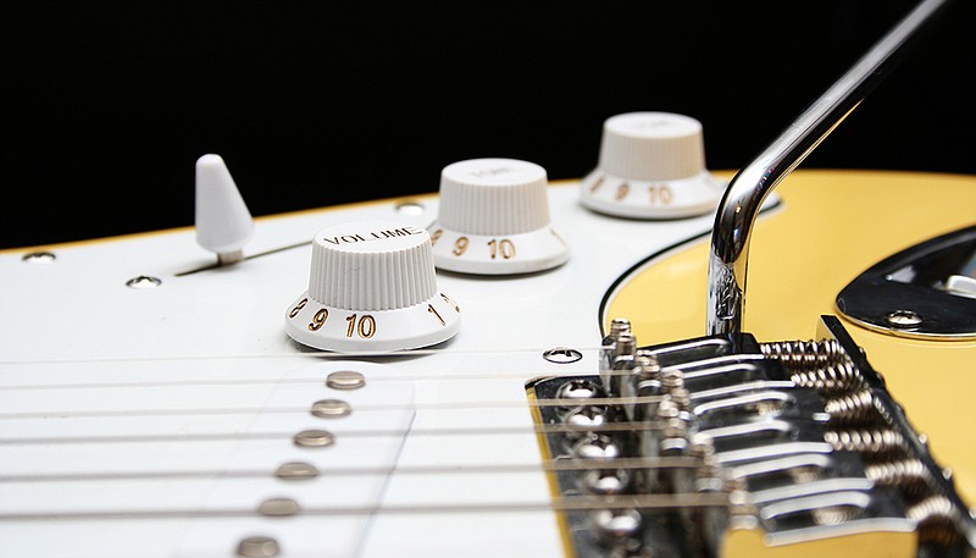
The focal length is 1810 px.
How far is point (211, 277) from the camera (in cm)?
30.7
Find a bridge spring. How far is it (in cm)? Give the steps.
Location: (805, 354)
Opposite edges: (759, 348), (847, 355)
Span in pixels = √((847 − 759)² + (355 − 348)²) = 88 px
Physical span ≈ 1.2 cm
Distance = focal length × physical span ÷ span in pixels = 1810 × 1.2 ÷ 88 = 24.7 cm
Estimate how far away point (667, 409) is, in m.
0.226
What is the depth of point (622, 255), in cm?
32.1
